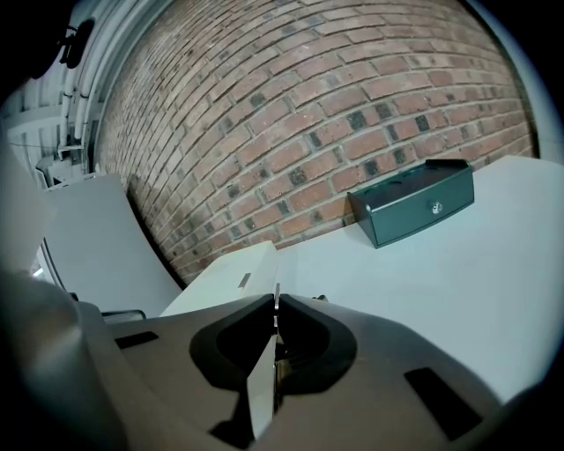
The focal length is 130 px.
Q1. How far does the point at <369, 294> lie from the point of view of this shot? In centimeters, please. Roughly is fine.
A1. 14 cm.

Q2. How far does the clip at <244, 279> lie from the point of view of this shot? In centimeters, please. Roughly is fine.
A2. 21 cm.

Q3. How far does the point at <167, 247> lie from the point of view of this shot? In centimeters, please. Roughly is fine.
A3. 62 cm.

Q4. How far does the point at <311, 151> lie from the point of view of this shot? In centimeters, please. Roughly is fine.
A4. 29 cm.

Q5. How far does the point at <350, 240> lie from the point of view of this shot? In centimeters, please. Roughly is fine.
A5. 27 cm.

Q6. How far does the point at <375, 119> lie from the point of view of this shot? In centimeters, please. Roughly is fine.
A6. 22 cm.

